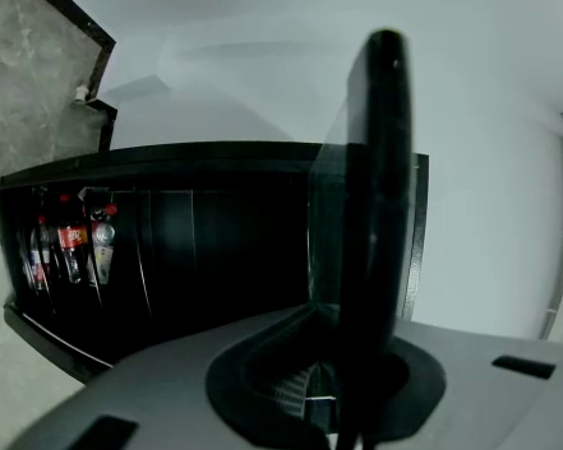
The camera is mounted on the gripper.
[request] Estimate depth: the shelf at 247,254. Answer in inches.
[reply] About 20.6 inches from the camera.
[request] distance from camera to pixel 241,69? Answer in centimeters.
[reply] I'd say 54.3 centimeters.
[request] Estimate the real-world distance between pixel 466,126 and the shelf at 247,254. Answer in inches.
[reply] Best guess: 35.2 inches.
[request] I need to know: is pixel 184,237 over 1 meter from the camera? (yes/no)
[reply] No
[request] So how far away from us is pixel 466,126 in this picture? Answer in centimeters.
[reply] Close to 46.2 centimeters.
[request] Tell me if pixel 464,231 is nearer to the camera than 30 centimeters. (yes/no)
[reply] No
